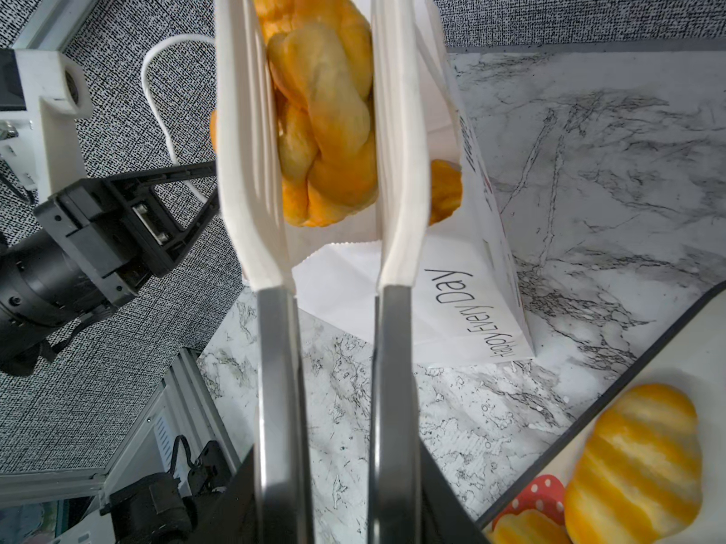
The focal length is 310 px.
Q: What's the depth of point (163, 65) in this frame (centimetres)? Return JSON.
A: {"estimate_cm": 42}
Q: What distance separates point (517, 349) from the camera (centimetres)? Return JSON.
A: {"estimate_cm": 27}
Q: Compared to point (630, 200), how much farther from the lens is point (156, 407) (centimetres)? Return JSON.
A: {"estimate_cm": 26}
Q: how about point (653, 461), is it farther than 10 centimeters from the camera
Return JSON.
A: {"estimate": true}
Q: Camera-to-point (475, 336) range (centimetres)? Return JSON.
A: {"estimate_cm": 24}
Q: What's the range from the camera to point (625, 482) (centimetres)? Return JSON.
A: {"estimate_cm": 23}
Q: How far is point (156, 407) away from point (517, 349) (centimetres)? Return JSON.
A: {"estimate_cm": 66}
